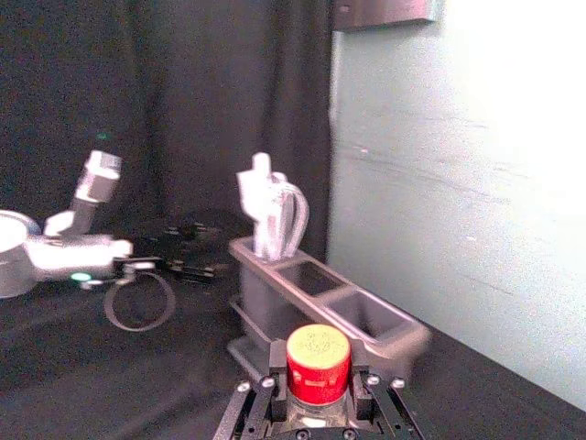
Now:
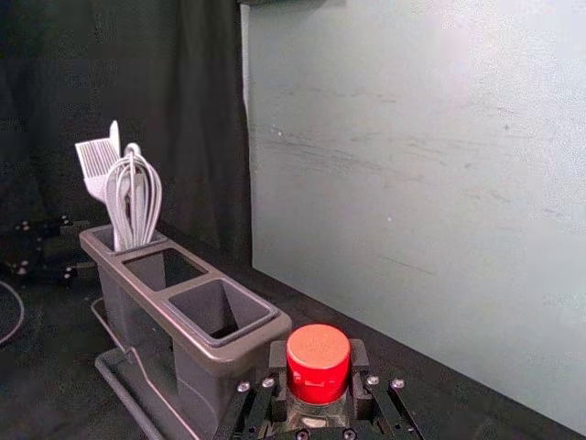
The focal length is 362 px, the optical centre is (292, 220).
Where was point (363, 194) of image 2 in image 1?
[445, 213]
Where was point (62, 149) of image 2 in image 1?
[176, 161]
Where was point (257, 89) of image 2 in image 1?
[345, 108]
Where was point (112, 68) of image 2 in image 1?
[221, 90]
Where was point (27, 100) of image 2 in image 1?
[154, 119]
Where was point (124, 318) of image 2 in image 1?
[265, 314]
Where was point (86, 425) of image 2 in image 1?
[230, 397]
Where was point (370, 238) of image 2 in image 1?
[450, 255]
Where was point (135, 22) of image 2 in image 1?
[244, 50]
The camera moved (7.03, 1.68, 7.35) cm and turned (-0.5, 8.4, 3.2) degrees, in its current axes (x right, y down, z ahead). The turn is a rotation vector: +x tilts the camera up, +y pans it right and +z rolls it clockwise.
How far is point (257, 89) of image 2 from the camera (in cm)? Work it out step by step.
Match in image 1: (345, 108)
Lens distortion: small
With the camera's turn undone = (345, 108) rotated by (0.5, -8.4, -3.2) degrees = (285, 104)
Disparity in x = 285 - 257 = 28 px
Pixels from centre = 285 - 292 = -7 px
Depth = (focal length * move right - pixels from centre * move ahead) / disparity = (362 * 7.03 - (-7) * 7.35) / 28 = (2544.86 - (-51.45)) / 28 = 2596.31 / 28 = 92.7 cm
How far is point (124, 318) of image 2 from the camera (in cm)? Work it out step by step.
Match in image 1: (265, 314)
Lens distortion: small
With the camera's turn undone = (265, 314) rotated by (0.5, -8.4, -3.2) degrees = (216, 315)
Disparity in x = 216 - 124 = 92 px
Pixels from centre = 216 - 292 = -76 px
Depth = (focal length * move right - pixels from centre * move ahead) / disparity = (362 * 7.03 - (-76) * 7.35) / 92 = (2544.86 - (-558.6)) / 92 = 3103.46 / 92 = 33.7 cm
